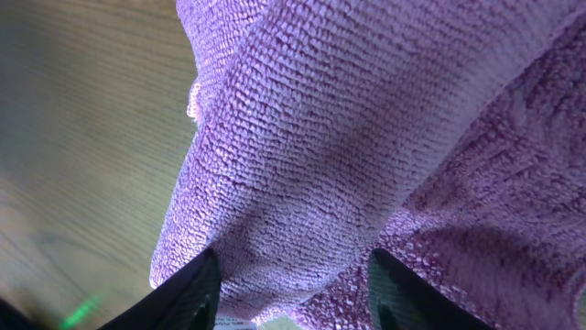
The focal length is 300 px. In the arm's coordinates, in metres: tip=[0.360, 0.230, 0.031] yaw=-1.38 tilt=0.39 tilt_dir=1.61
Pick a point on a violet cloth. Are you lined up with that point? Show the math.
Violet cloth: pixel (389, 111)
Going straight down, the gripper lands at: (289, 272)
Offset right in the picture ≈ 0.024 m
Offset up in the picture ≈ 0.054 m
Picture right, in the arm's axes = (cos(yaw), sin(yaw)) = (cos(-1.38), sin(-1.38)) = (0.190, -0.982)
Picture up, in the arm's axes = (-sin(yaw), cos(yaw)) = (0.982, 0.190)
Move = offset right × picture right + offset up × picture up = 0.024 × (0.190, -0.982) + 0.054 × (0.982, 0.190) = (0.058, -0.013) m
New position = tip + move = (0.360, 0.230) + (0.058, -0.013) = (0.418, 0.217) m
Length of the move = √(0.058² + (-0.013)²) = 0.059 m
Lined up (within 0.02 m)? 0.059 ≥ 0.02, so no
